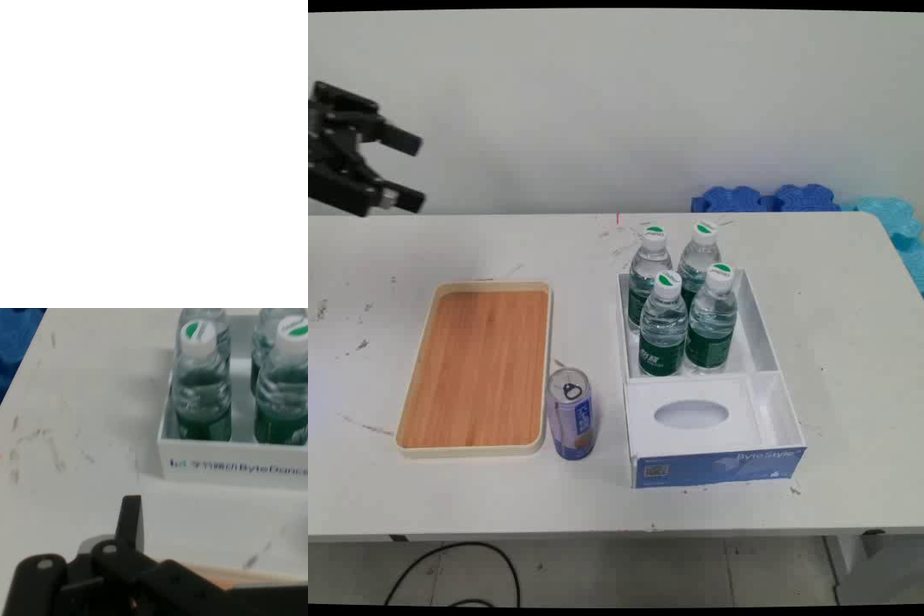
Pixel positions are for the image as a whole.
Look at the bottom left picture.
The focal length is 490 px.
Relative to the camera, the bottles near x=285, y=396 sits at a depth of 46 cm.
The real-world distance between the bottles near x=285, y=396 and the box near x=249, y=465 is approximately 9 cm.
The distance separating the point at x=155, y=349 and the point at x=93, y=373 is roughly 9 cm.
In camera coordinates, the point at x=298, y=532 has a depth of 52 cm.
